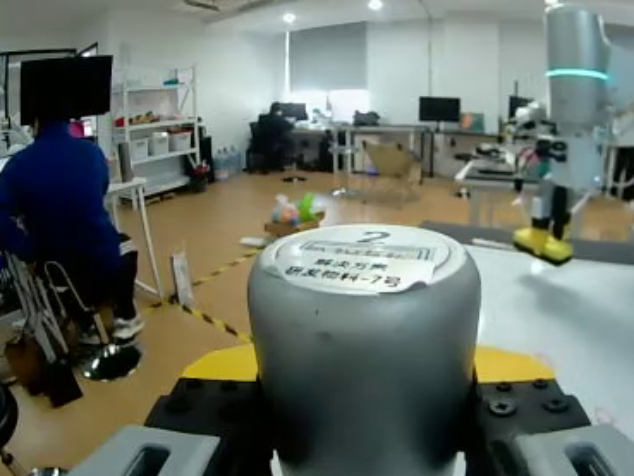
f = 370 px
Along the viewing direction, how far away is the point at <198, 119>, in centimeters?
485.2cm
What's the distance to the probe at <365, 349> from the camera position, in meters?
0.063m
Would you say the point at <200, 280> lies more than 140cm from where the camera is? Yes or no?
yes
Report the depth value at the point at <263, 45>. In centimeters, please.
541.5cm
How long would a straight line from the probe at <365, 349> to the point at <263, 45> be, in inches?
247.8in
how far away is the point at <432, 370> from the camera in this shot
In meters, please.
0.066m
